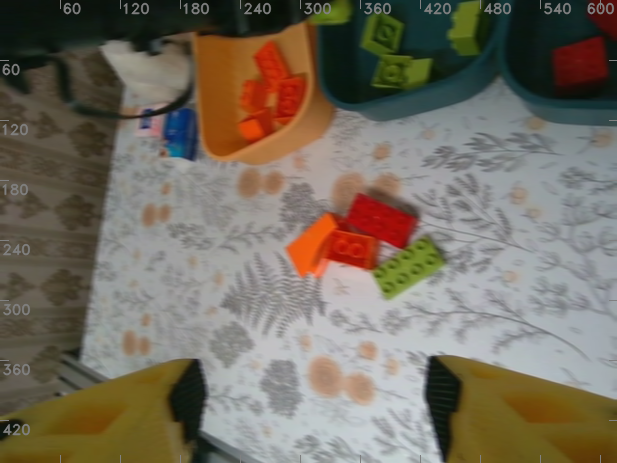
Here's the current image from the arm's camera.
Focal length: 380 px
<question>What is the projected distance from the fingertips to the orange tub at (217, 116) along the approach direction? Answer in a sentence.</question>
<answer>Ignoring sideways offset, the orange tub at (217, 116) is ahead of the fingertips along the gripper's axis by 41.7 cm.</answer>
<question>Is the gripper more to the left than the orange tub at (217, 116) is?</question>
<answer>No</answer>
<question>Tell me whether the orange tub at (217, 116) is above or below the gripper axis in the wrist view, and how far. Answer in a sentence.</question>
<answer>The vertical component of the orange tub at (217, 116)'s offset from the gripper axis, in the wrist image, is 0.3 cm up.</answer>
